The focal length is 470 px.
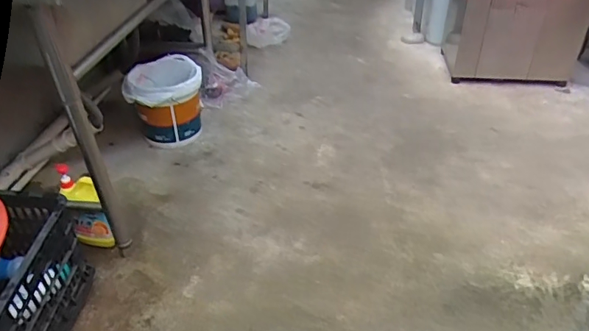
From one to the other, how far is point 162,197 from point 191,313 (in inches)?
19.55

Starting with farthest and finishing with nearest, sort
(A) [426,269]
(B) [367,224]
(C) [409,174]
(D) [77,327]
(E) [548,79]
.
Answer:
(E) [548,79] → (C) [409,174] → (B) [367,224] → (A) [426,269] → (D) [77,327]

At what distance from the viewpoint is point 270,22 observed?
271.9 cm

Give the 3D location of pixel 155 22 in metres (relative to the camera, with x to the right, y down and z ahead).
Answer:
(-0.672, -0.693, 2.288)

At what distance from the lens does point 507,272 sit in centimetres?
124.8

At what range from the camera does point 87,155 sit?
45.76 inches

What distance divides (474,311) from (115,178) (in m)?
1.206

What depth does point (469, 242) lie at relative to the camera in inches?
51.92

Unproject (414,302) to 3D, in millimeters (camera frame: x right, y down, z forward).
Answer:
(301, 345, 1189)

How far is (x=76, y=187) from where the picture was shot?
1.294m

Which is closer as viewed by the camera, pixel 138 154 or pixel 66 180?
pixel 66 180

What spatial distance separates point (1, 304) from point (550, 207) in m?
1.462

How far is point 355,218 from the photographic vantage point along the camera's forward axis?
1.440 m

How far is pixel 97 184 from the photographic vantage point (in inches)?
48.17

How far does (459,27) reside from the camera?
271.7 centimetres

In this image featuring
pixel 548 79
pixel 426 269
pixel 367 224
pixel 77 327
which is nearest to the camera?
pixel 77 327

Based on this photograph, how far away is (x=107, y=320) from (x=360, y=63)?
5.780ft

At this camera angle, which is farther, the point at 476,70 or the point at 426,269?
the point at 476,70

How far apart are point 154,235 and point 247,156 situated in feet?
1.604

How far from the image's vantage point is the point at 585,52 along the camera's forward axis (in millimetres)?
2168

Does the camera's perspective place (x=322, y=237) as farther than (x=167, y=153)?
No

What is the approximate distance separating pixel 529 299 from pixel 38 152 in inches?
63.85

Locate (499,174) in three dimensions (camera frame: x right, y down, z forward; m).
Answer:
(0.703, 0.032, 1.622)
